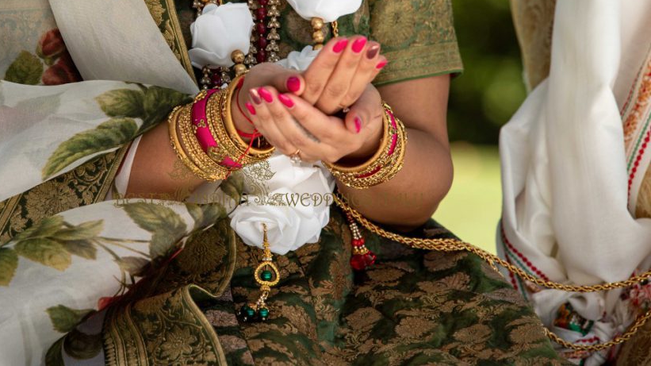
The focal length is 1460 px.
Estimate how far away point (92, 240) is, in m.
1.234
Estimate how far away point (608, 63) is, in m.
1.373
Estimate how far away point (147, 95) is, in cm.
130.0
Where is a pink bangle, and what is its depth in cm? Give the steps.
Position in the image: (206, 131)
Edges: (196, 101), (226, 167)
Apparent size = sqrt((226 - 196)**2 + (167 - 101)**2) = 72 px
Actual size ~ 6.5 cm
Distance = focal length * actual size / apparent size = 1460 * 6.5 / 72 = 131.8 cm
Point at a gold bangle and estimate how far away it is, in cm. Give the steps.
Position in the image: (378, 161)
Edges: (350, 186), (405, 127)
Apparent size = sqrt((405 - 350)**2 + (186 - 127)**2) = 81 px
Actual size ~ 7.4 cm
Distance = focal length * actual size / apparent size = 1460 * 7.4 / 81 = 133.4 cm
